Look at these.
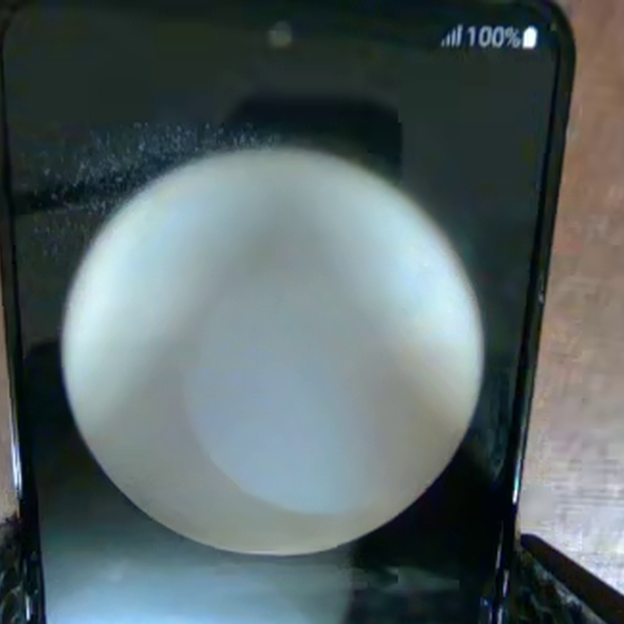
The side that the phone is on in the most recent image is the left.
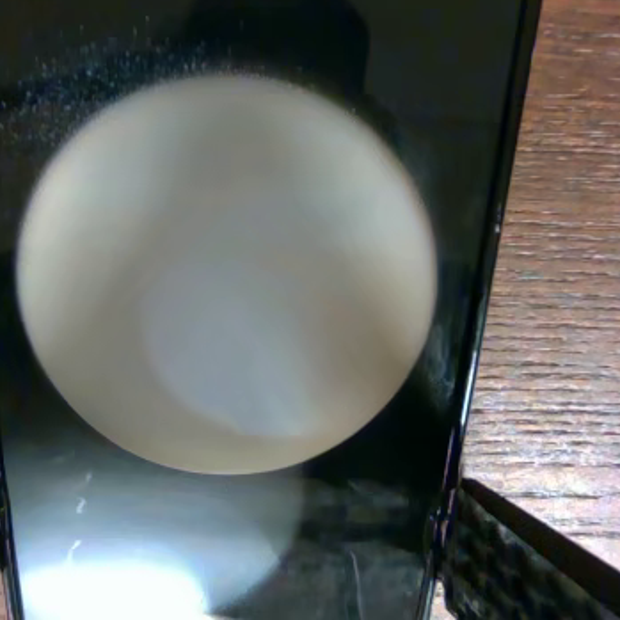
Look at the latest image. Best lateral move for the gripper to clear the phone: right.
